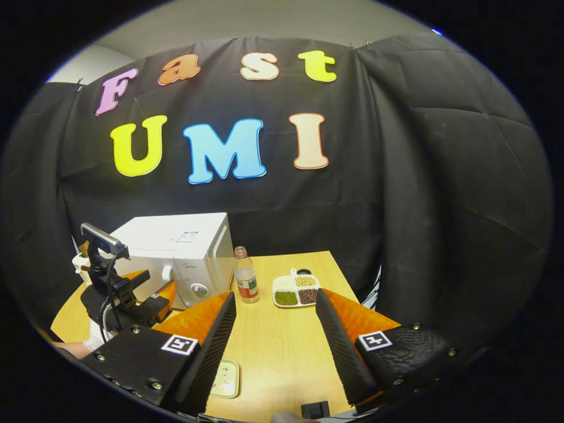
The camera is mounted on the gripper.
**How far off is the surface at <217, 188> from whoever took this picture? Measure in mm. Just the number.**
781

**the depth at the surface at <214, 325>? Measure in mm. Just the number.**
88

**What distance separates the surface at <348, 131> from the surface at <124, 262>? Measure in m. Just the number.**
1.032

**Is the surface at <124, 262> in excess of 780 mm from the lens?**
No

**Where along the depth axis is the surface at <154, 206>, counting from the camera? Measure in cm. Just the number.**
74.7

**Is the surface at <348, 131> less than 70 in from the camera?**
Yes

